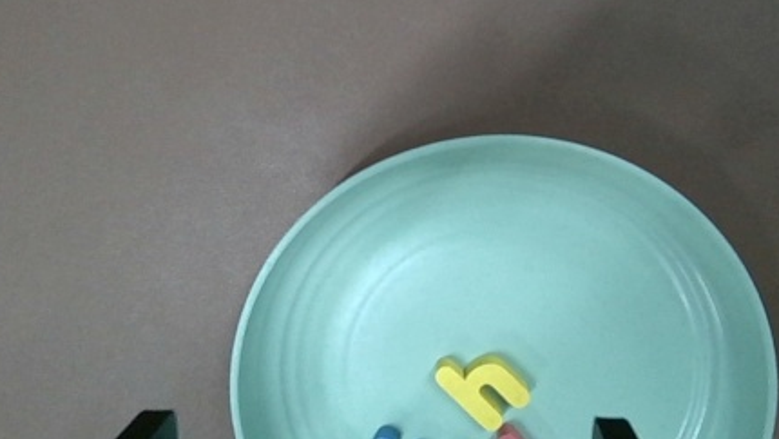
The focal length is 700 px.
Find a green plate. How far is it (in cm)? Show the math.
Pixel: (540, 251)
Opposite edges: (232, 374), (776, 374)
Size in the image = 776 − 232 = 544 px
Physical size ≈ 19.7 cm
Distance = focal length × physical size / size in the image = 700 × 19.7 / 544 = 25.3 cm
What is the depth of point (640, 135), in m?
0.27
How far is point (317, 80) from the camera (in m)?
0.27
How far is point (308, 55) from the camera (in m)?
0.26
